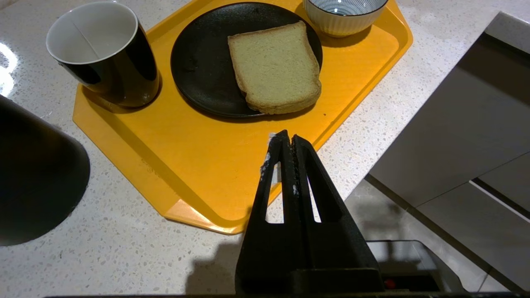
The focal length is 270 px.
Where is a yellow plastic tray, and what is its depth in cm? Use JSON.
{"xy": [188, 155], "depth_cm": 31.8}
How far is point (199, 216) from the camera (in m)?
0.266
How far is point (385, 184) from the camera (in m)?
1.069
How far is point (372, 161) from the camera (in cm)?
31.4
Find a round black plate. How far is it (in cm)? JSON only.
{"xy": [201, 61], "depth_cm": 36.7}
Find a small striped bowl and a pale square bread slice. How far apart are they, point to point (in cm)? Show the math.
Small striped bowl: pixel (341, 17), depth ≈ 33.4 cm
Pale square bread slice: pixel (275, 63), depth ≈ 34.6 cm
Difference across the image ≈ 9.8 cm
Depth difference = 34.6 − 33.4 = 1.2 cm
Straight-line distance = √(difference across the image² + depth difference²) = √(9.8² + 1.2²) = 9.9 cm
